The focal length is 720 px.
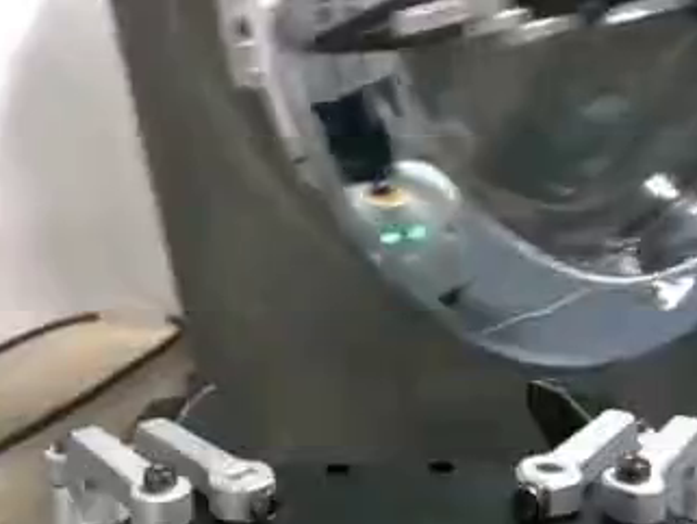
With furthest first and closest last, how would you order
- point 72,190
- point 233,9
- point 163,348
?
1. point 72,190
2. point 163,348
3. point 233,9

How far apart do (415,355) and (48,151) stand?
97.2cm

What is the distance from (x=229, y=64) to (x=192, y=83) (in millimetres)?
32

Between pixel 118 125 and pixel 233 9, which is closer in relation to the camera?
pixel 233 9

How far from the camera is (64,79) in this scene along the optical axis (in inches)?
50.77

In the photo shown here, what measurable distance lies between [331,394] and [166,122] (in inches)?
10.09

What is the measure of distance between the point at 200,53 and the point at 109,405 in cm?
45.4

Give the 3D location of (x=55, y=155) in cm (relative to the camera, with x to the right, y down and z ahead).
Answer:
(-54.3, -19.8, 131.1)

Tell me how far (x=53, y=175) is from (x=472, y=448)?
1002 millimetres

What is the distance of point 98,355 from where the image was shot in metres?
1.02

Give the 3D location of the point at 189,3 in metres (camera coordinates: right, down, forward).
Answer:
(-0.114, -0.187, 0.506)

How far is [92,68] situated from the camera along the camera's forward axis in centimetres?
129.9

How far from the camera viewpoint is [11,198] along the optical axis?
1.31 meters

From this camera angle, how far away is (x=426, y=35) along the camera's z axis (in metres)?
0.28

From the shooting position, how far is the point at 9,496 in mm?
724

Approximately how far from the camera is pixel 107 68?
4.289 ft

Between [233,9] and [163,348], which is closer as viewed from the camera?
[233,9]

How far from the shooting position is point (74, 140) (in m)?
1.31

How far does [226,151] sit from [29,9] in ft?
3.06

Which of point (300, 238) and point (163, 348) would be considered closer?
point (300, 238)

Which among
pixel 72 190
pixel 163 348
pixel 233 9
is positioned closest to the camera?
pixel 233 9

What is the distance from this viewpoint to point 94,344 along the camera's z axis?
1041 millimetres

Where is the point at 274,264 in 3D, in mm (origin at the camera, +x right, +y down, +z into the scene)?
(-58, 1, 567)
